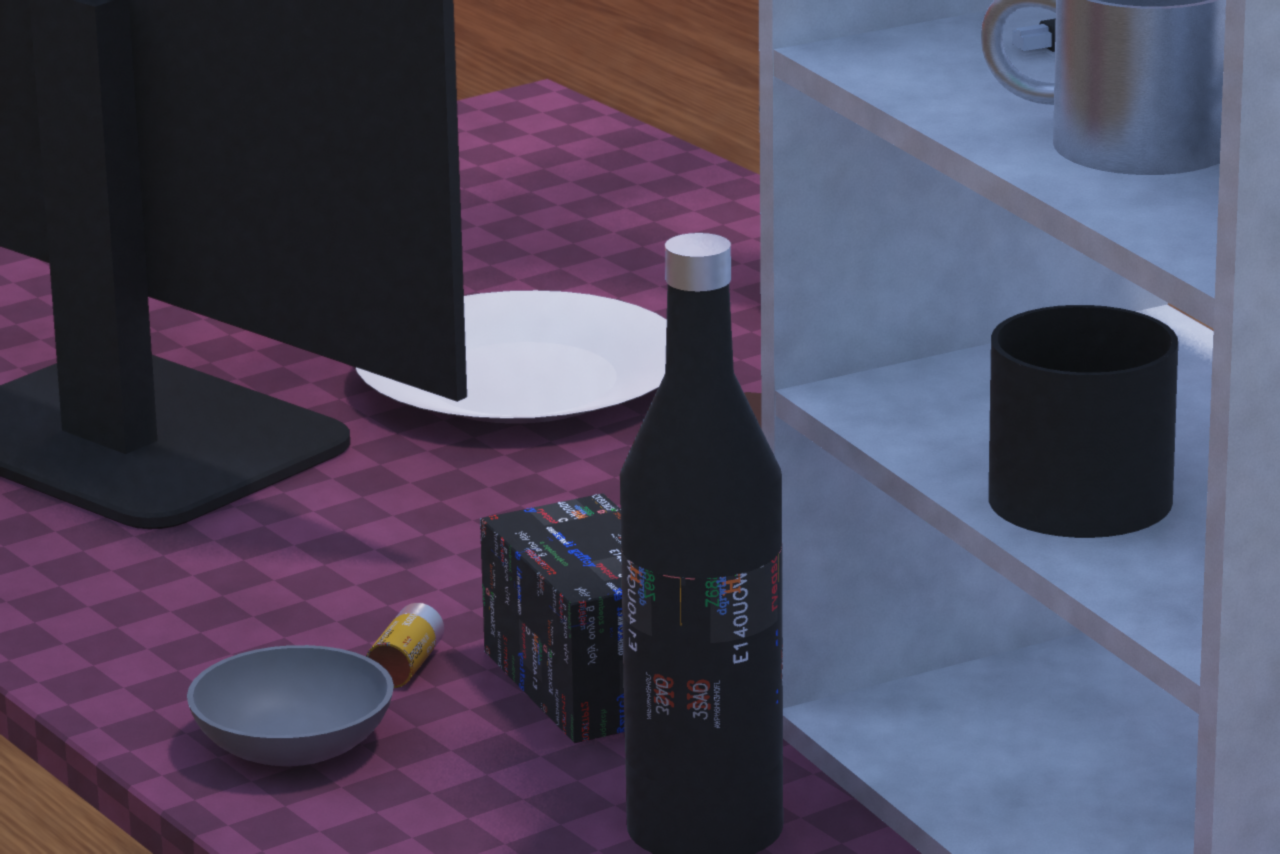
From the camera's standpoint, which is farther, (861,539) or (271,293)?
(271,293)

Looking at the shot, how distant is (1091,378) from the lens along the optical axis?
6.359ft

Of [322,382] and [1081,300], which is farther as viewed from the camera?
[322,382]

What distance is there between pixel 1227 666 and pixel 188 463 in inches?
33.77

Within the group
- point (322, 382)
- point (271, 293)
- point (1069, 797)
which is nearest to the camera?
point (1069, 797)

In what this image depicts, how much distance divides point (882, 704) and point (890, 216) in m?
0.255

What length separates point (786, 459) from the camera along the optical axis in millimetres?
2150

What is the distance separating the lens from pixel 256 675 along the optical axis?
2.233m

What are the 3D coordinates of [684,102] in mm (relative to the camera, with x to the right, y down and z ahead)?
(55, -404, 5440)

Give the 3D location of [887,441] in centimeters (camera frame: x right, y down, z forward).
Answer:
(11.7, 0.7, 207.3)

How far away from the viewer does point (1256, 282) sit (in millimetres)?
1751

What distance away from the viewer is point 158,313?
2747 mm

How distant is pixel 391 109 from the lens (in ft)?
7.601

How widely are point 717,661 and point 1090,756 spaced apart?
22.0cm

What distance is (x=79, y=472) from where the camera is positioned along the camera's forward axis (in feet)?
8.191

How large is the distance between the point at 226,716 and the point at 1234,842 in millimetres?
586

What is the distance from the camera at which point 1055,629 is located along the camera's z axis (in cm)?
226.8
